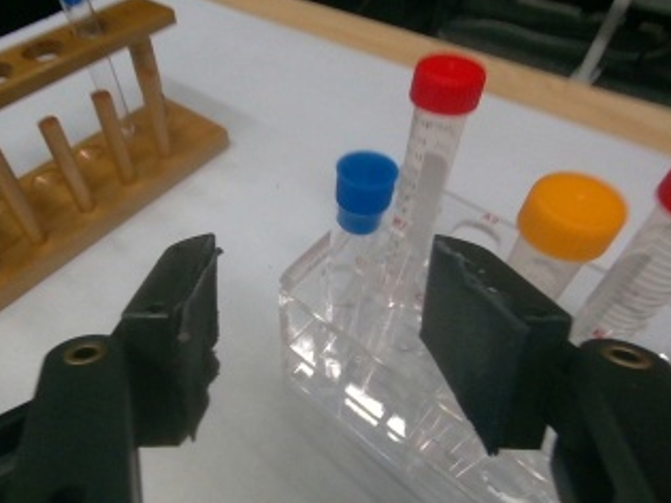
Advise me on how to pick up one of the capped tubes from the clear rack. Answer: Grip gently and lift straight up.
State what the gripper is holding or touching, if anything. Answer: Nothing; its jaws are open.
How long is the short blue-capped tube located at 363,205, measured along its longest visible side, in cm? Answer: 2.2
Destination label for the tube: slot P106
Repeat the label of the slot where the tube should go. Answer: The tube should go in slot P106.
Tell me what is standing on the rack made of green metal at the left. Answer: The rack at the left is made of brown wood, not green metal, and a clear tube with a blue top stands in it.
